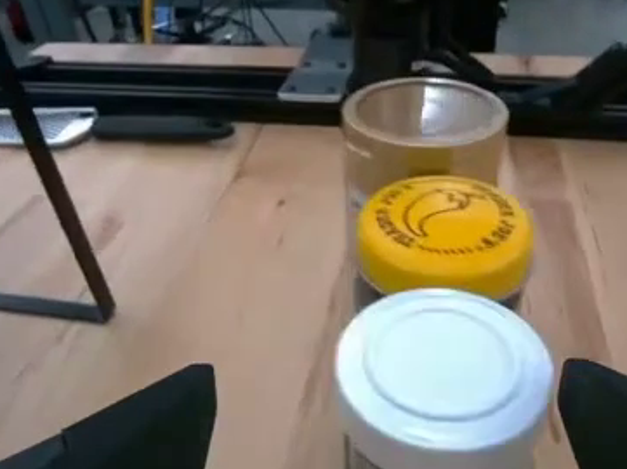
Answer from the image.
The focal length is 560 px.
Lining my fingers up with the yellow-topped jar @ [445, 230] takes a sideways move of 1.7 centimeters right.
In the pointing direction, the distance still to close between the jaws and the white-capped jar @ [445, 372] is 0.8 centimeters.
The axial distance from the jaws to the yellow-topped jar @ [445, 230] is 5.1 centimeters.
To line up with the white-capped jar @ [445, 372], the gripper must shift right.
